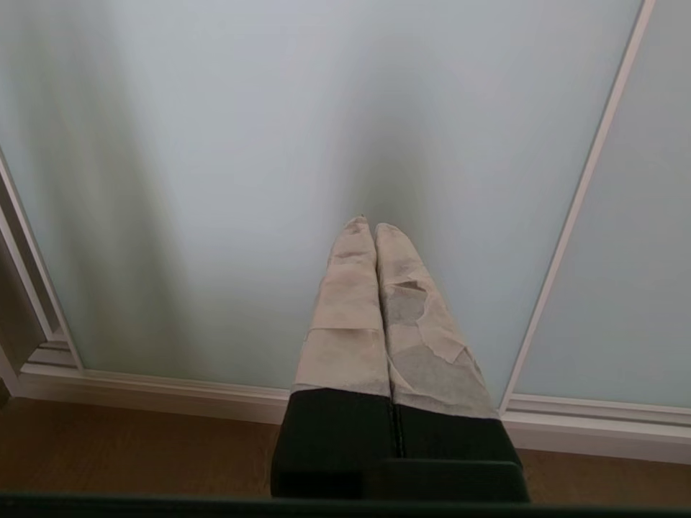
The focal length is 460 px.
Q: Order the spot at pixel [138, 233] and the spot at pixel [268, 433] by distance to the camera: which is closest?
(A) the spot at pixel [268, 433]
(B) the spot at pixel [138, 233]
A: B
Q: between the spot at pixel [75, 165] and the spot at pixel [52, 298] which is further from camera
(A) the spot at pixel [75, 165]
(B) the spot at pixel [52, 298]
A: B
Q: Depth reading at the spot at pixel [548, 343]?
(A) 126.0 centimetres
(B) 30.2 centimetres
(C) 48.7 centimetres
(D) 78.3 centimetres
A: D
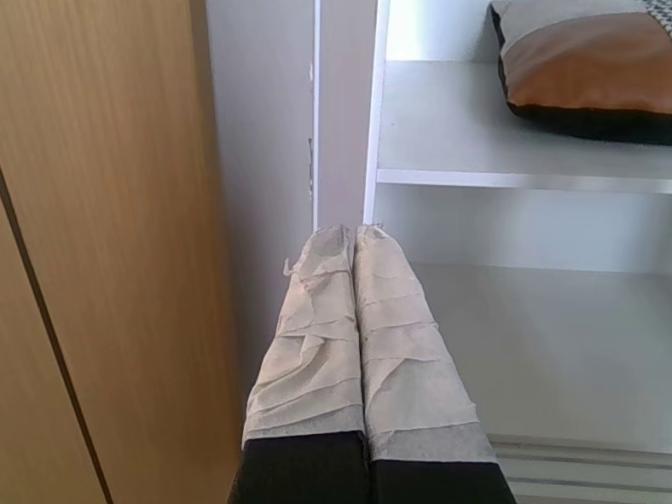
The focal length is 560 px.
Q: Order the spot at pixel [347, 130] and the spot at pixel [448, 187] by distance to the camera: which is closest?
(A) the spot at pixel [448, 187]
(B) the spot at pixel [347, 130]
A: B
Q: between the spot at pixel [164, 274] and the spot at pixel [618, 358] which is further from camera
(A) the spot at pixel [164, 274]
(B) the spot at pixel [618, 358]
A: B
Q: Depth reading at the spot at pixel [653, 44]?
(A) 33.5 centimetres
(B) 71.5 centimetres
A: B
